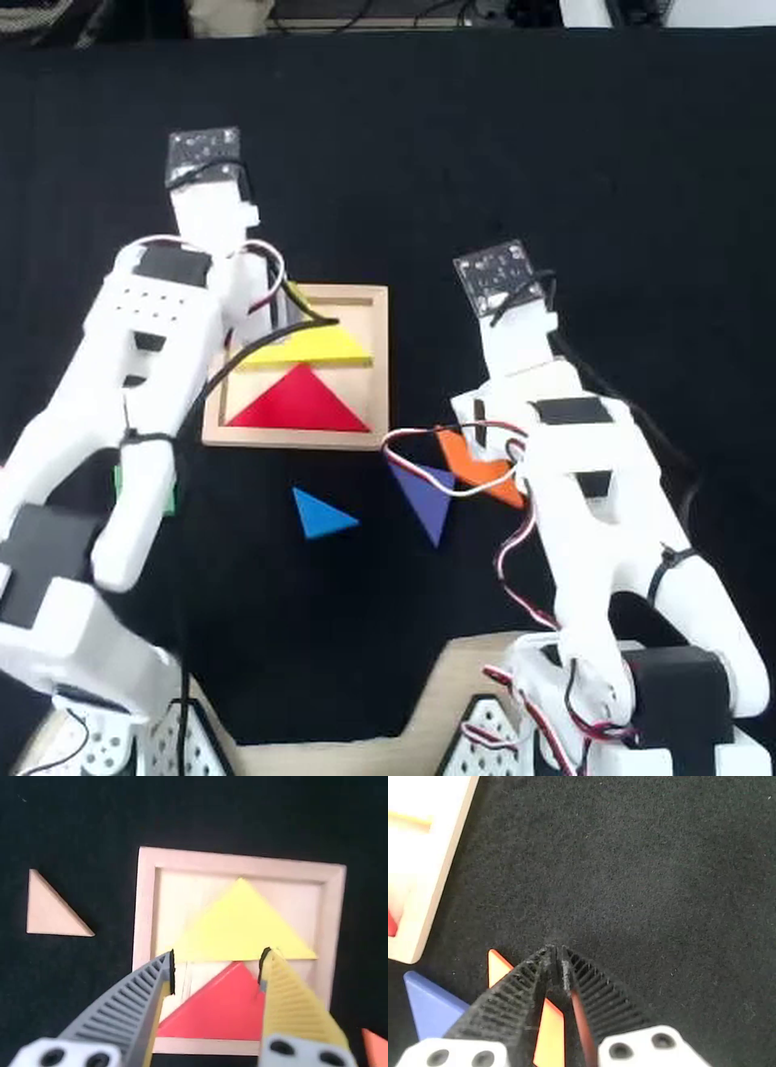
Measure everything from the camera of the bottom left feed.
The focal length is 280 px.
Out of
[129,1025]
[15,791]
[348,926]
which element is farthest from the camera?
[348,926]

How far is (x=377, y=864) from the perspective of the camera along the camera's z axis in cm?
16.7

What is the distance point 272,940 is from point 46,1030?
0.465 ft

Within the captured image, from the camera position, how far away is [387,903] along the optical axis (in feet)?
0.556

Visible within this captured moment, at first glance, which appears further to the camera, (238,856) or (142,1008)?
(238,856)

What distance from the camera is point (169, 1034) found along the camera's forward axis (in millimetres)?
163

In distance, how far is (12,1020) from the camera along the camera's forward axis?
0.521 feet

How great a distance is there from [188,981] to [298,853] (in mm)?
99

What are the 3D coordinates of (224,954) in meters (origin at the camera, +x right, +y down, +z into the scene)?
(0.022, 0.021, 0.162)

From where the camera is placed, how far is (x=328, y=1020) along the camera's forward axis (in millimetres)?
86

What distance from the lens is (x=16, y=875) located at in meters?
0.151

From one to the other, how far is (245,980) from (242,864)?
2.68 inches

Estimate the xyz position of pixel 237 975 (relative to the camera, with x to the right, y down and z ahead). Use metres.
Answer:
(0.029, 0.034, 0.162)

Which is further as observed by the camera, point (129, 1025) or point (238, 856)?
point (238, 856)

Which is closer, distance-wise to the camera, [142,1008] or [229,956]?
[142,1008]

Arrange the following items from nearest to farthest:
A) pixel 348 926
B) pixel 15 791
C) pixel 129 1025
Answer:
pixel 129 1025 → pixel 15 791 → pixel 348 926

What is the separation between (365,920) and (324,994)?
5.1 cm

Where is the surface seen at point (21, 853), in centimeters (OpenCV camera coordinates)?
(-9.0, -3.5, 15.0)

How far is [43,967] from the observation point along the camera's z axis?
157 millimetres

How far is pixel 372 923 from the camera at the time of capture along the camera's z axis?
0.170 m

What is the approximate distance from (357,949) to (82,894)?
168 millimetres

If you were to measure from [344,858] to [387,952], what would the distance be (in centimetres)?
6.6

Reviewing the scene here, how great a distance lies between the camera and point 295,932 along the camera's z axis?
0.165 m
